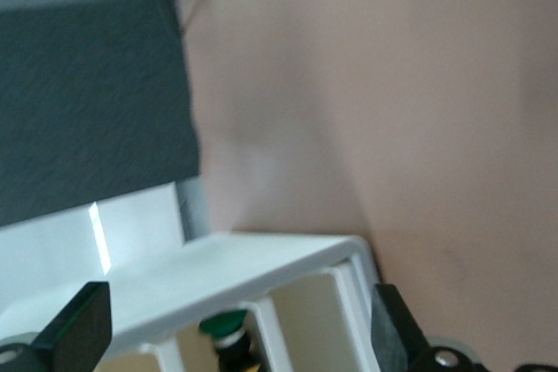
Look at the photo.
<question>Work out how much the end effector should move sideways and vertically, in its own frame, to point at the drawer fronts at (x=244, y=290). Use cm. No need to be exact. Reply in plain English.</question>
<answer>The in-plane displacement from the gripper axis to the drawer fronts at (x=244, y=290) amounts to 1 centimetre to the left and 4 centimetres down.</answer>
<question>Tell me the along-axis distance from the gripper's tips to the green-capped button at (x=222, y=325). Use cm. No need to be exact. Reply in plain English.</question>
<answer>The along-axis distance from the fingertips to the green-capped button at (x=222, y=325) works out to 15 centimetres.</answer>
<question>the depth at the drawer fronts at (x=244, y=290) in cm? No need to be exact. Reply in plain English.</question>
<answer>The drawer fronts at (x=244, y=290) lie at roughly 28 centimetres from the camera.</answer>
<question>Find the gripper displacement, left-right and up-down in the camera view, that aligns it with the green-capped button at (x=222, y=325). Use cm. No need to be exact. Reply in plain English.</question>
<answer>Lining the jaws up with the green-capped button at (x=222, y=325) requires a translation of 2 centimetres to the left and 9 centimetres down.</answer>
